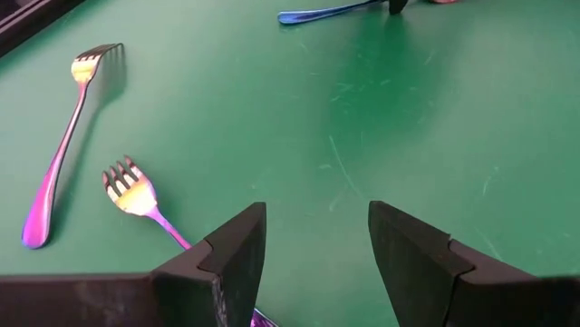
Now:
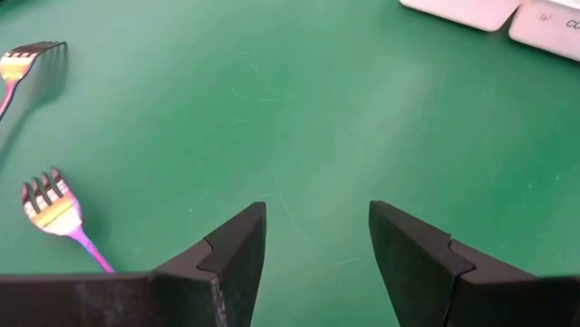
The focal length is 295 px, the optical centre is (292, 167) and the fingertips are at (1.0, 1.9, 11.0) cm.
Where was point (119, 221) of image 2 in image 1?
[189, 201]
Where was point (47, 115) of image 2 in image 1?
[115, 110]
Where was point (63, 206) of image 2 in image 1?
[140, 189]
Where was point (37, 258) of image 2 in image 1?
[123, 236]
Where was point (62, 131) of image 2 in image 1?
[130, 122]
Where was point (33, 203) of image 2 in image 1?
[114, 188]
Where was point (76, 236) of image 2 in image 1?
[153, 216]
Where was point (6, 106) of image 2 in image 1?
[81, 105]
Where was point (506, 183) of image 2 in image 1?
out of view
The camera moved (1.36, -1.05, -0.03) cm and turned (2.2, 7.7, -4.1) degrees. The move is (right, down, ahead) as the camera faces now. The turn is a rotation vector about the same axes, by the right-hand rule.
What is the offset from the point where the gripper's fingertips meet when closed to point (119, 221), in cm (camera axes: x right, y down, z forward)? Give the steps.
In image 1: (189, 201)
Lens distortion: small, but the point shifts too little to triangulate reliably
Depth by eye ≈ 19.0 cm
Right of the camera ≈ -11.3 cm
Down from the camera ≈ 3.6 cm
Offset = (right, down, depth) - fingertips = (-11.3, 3.6, 19.0) - (1.0, 1.9, 11.0) = (-12.3, 1.7, 8.0) cm
Would the fingertips close on that exact spot? no
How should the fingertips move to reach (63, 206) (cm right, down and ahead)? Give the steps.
In image 1: (140, 189)
Lens distortion: small, but the point shifts too little to triangulate reliably
Depth by eye ≈ 17.7 cm
Right of the camera ≈ -13.9 cm
Down from the camera ≈ 2.4 cm
Offset = (right, down, depth) - fingertips = (-13.9, 2.4, 17.7) - (1.0, 1.9, 11.0) = (-14.9, 0.5, 6.7) cm
Would the fingertips close on that exact spot? no
